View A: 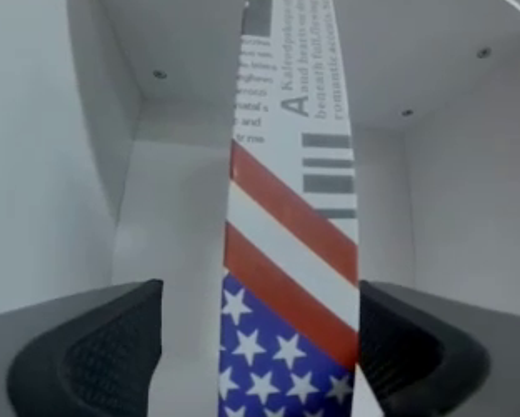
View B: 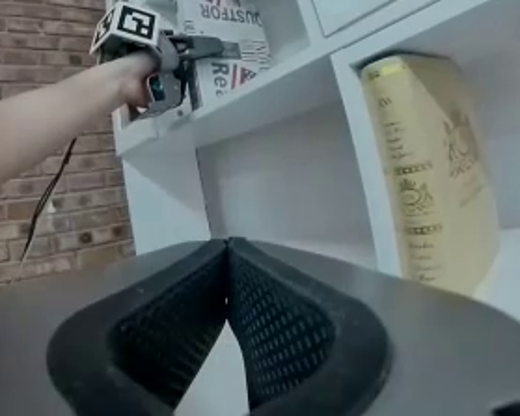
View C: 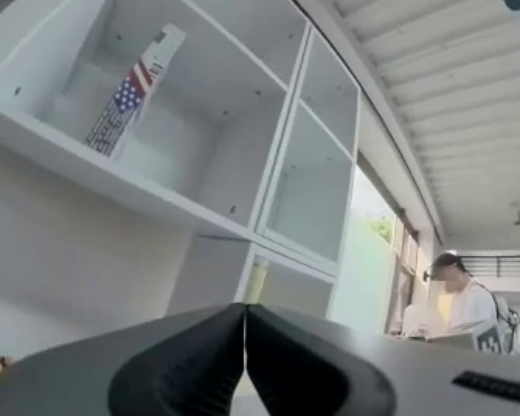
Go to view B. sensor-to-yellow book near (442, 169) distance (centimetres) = 20.9
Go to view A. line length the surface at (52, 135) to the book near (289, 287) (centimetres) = 17.7
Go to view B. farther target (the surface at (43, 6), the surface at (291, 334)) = surface at (43, 6)
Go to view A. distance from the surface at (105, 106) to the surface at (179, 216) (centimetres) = 14.1
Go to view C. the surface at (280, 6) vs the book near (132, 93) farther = surface at (280, 6)
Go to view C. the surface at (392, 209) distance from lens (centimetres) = 290.2
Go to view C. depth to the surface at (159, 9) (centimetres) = 31.8
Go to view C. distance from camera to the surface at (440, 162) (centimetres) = 235.6
